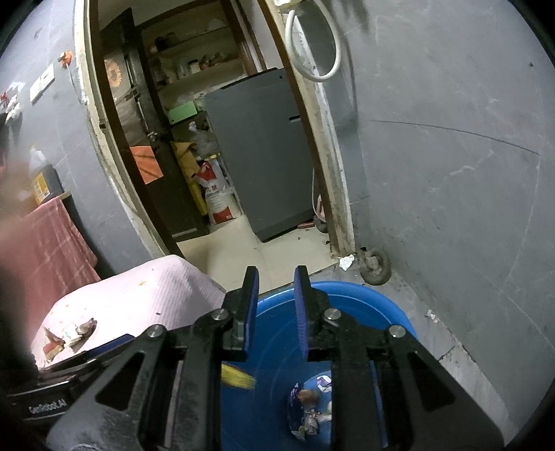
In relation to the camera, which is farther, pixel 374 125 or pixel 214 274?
pixel 214 274

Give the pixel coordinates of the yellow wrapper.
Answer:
(238, 376)

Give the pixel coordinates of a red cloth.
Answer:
(45, 243)

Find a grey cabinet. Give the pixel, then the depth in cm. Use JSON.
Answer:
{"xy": [263, 152], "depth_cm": 100.4}

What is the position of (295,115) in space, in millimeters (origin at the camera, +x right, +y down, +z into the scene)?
(109, -527, 969)

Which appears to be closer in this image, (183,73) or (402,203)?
(402,203)

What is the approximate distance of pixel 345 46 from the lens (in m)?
0.46

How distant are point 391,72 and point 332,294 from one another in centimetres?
52.0

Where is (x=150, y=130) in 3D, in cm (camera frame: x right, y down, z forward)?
(-84.0, -61.6, 119.1)

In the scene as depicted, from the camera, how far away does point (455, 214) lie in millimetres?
363

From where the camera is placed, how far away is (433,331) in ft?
1.55

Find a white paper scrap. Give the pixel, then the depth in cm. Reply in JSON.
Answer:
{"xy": [347, 261], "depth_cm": 85.9}

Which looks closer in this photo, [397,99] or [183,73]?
[397,99]

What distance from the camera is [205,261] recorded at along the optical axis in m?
1.27

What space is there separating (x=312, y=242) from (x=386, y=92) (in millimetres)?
811

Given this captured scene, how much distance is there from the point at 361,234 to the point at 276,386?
0.70m

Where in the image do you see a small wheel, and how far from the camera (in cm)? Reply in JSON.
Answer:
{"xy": [376, 267], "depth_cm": 75.5}

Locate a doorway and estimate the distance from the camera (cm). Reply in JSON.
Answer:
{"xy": [215, 173], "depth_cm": 152.7}

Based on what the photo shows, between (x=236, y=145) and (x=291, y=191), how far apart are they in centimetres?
37.4

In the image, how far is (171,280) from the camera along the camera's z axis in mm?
288

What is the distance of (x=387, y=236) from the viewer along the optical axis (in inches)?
28.27

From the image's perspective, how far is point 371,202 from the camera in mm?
756

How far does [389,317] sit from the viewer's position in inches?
8.17
